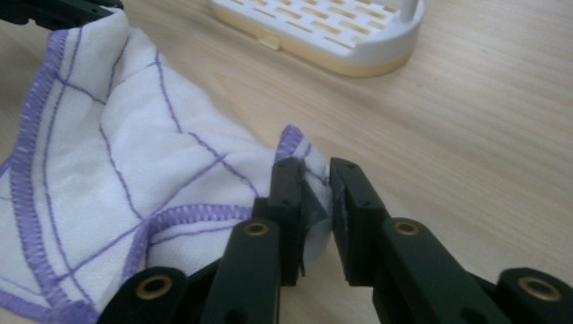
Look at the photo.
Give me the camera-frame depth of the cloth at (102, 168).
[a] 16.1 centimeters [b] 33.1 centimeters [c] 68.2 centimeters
[a]
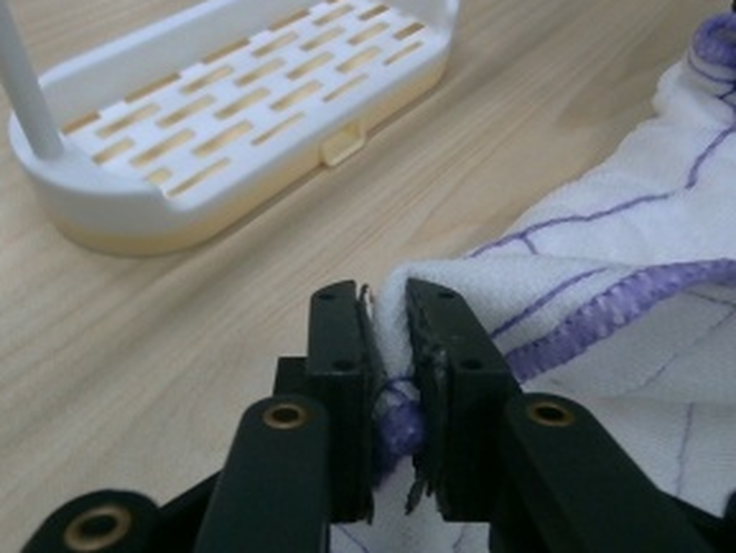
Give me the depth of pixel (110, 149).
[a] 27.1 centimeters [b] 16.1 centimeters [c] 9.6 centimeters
[b]
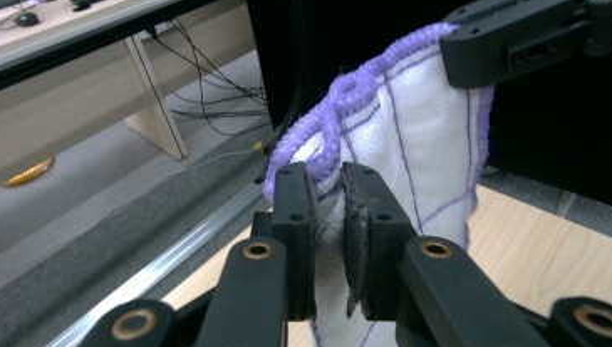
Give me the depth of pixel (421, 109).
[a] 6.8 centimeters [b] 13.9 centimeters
[b]
